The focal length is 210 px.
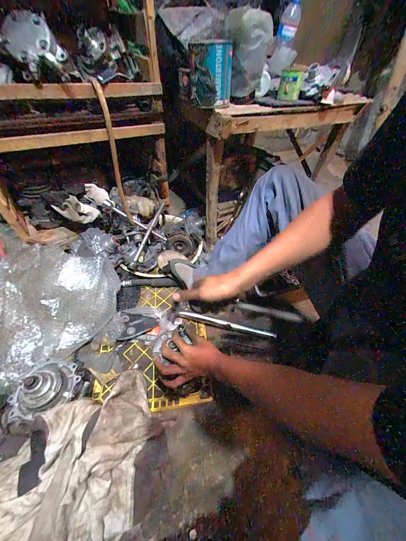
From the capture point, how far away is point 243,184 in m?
0.821

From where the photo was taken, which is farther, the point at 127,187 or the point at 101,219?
the point at 127,187

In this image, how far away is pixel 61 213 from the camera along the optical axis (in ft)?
2.468

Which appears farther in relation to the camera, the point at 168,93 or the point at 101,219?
the point at 101,219

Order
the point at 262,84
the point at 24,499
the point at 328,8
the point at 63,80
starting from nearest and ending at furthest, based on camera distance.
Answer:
the point at 24,499 < the point at 63,80 < the point at 262,84 < the point at 328,8

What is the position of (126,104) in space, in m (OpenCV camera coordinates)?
(-0.239, -0.517, 0.660)

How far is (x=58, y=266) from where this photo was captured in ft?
1.986

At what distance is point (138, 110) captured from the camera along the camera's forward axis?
698 millimetres

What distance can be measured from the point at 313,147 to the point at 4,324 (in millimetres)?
1191

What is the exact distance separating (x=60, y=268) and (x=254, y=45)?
77.0 centimetres

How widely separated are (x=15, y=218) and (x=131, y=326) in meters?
0.534

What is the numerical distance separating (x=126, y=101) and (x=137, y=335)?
719 millimetres

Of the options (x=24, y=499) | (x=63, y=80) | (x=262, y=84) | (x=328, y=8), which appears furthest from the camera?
(x=328, y=8)

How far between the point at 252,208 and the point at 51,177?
27.52 inches

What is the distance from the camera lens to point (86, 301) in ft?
2.052

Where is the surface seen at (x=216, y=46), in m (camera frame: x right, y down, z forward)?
(0.031, -0.498, 0.470)

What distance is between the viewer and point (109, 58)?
24.34 inches

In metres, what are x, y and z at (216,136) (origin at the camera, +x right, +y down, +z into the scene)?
(0.038, -0.367, 0.581)

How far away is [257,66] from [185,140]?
327 mm

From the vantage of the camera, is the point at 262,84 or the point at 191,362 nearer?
the point at 191,362

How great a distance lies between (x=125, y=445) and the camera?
1.260 ft

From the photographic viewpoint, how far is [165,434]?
20.49 inches

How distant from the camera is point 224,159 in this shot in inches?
26.89
